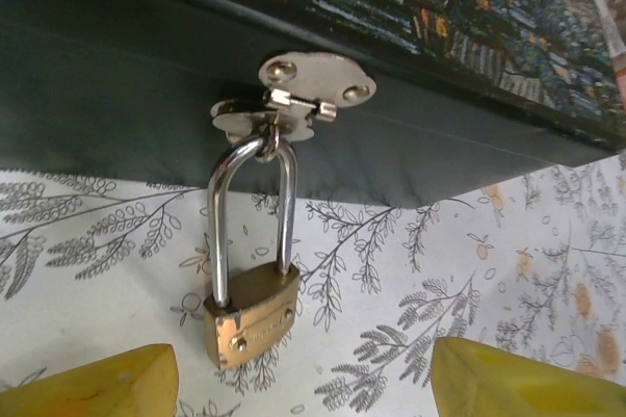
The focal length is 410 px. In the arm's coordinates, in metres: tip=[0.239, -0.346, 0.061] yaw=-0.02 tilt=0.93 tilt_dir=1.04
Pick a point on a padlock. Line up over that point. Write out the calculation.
Padlock: at (253, 322)
Where the gripper would land: (245, 358)
Offset right in the picture ≈ -0.002 m
Offset up in the picture ≈ 0.009 m
Picture right, in the arm's axes = (cos(yaw), sin(yaw)) = (cos(-0.02), sin(-0.02)) = (1.000, -0.020)
Picture up, in the arm's axes = (-sin(yaw), cos(yaw)) = (0.020, 1.000)
Move = offset right × picture right + offset up × picture up = -0.002 × (1.000, -0.020) + 0.009 × (0.020, 1.000) = (-0.002, 0.009) m
New position = tip + move = (0.239, -0.346) + (-0.002, 0.009) = (0.237, -0.337) m
Distance to move = √((-0.002)² + 0.009²) = 0.009 m
Already lined up (within 0.02 m)? 0.009 < 0.02, so yes
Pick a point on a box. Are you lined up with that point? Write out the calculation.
Box: at (106, 77)
Where the gripper would land: (245, 358)
Offset right in the picture ≈ -0.050 m
Offset up in the picture ≈ 0.048 m
Picture right, in the arm's axes = (cos(yaw), sin(yaw)) = (cos(-0.02), sin(-0.02)) = (1.000, -0.020)
Picture up, in the arm's axes = (-sin(yaw), cos(yaw)) = (0.020, 1.000)
Move = offset right × picture right + offset up × picture up = -0.050 × (1.000, -0.020) + 0.048 × (0.020, 1.000) = (-0.049, 0.049) m
New position = tip + move = (0.239, -0.346) + (-0.049, 0.049) = (0.190, -0.297) m
Distance to move = √((-0.049)² + 0.049²) = 0.069 m
Lined up (within 0.02 m)? 0.069 ≥ 0.02, so no
